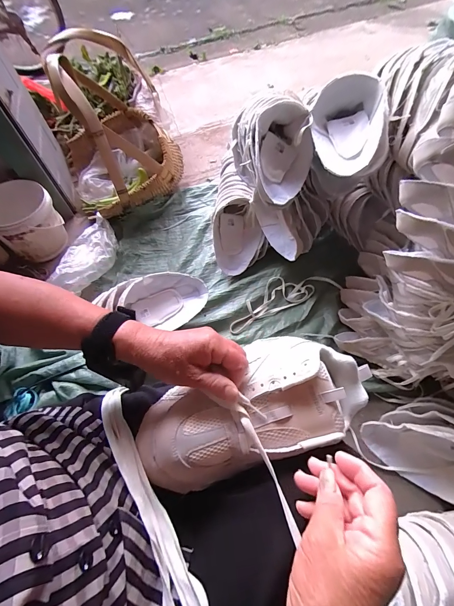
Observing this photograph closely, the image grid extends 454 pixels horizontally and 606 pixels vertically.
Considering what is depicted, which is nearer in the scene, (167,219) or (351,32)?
(167,219)

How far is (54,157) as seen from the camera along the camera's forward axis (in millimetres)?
1026

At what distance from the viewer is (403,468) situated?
63.0 centimetres

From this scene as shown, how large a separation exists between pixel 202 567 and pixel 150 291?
0.597 m

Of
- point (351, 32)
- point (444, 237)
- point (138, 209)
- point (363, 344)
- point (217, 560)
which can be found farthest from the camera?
point (351, 32)

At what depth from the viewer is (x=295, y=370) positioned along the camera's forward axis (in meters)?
0.307

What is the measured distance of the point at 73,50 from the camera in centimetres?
97.9

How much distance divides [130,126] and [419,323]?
109.8 cm

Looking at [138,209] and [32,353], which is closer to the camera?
[32,353]

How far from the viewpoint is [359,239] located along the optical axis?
866 millimetres

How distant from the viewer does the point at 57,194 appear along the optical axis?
3.080ft

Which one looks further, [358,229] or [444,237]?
[358,229]

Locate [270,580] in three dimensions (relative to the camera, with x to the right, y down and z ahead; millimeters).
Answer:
(37, 236, 247)

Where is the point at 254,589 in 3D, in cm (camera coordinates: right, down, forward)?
(2.3, 24.4, 24.7)

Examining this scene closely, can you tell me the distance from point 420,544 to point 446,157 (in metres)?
0.607

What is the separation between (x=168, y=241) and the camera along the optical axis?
0.983m

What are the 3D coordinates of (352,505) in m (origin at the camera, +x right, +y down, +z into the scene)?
(0.105, 0.169, 0.242)

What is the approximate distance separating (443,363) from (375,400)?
227 millimetres

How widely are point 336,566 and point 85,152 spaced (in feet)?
4.170

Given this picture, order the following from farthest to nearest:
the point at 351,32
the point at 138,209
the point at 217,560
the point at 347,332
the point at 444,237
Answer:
the point at 351,32, the point at 138,209, the point at 347,332, the point at 444,237, the point at 217,560

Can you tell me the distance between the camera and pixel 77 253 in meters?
0.860

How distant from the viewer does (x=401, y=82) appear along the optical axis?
60.9 centimetres

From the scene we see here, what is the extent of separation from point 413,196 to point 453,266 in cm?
12.3
